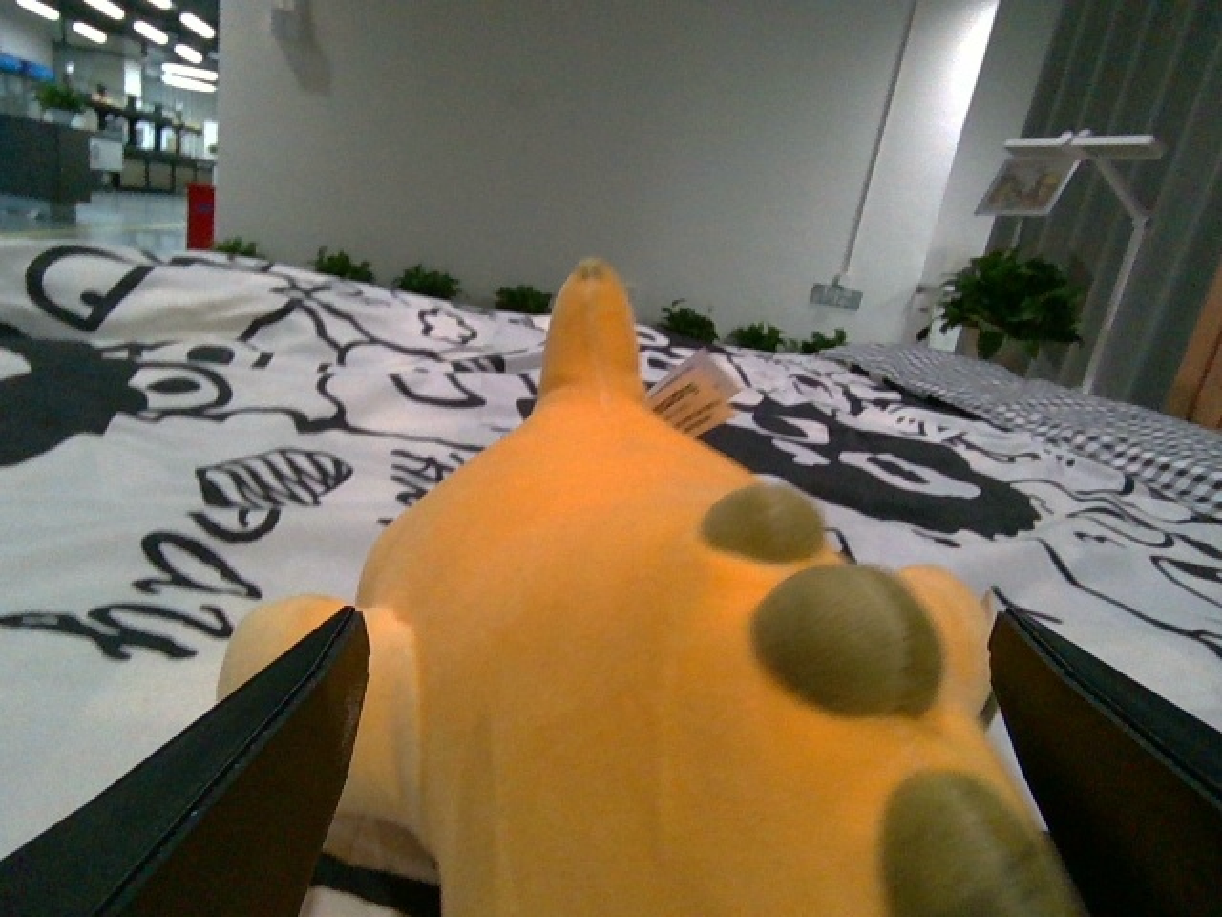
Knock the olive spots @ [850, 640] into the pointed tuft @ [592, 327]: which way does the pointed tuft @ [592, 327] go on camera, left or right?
Left.
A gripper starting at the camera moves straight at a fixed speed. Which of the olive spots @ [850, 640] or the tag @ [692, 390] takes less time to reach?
The olive spots.
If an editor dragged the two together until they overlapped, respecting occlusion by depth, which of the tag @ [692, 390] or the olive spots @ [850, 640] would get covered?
The tag.
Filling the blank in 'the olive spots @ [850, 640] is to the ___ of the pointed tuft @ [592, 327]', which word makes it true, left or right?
Right.
